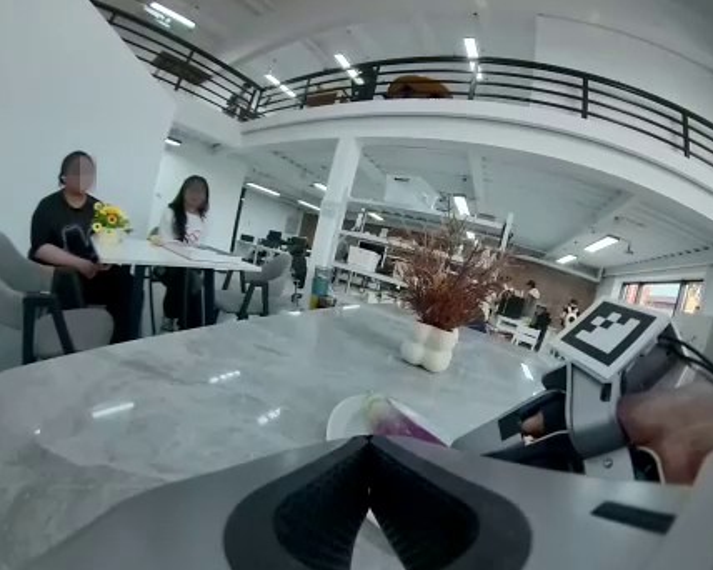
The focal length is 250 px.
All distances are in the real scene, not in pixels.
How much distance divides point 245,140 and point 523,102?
422.4cm

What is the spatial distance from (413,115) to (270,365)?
3118 mm

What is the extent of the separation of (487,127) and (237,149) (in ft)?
13.33

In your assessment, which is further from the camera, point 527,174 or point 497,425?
point 527,174

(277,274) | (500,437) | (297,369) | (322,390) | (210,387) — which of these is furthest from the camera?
(277,274)

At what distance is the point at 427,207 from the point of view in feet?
9.22

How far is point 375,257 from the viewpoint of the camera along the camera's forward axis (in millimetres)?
3040

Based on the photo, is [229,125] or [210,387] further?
[229,125]

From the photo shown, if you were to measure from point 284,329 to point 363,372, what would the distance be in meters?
0.19

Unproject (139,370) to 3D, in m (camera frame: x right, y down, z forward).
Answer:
(-0.248, 0.090, 0.227)

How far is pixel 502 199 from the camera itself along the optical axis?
4.07 meters

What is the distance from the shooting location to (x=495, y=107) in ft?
6.89

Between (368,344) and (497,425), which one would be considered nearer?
(497,425)

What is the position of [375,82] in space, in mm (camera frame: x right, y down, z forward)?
(245, -2881, 3130)

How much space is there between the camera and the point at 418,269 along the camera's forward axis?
0.42 meters

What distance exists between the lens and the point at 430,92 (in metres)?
2.91

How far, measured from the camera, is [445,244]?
1.345 ft

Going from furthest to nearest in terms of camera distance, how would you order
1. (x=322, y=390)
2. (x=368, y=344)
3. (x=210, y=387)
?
(x=368, y=344) → (x=322, y=390) → (x=210, y=387)

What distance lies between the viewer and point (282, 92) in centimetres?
395.3

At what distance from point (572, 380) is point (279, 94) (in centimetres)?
547.5

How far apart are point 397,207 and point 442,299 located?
8.281ft

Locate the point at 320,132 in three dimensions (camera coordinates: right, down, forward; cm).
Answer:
(-48.9, -207.9, 321.3)

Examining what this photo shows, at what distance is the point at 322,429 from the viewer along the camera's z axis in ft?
0.73
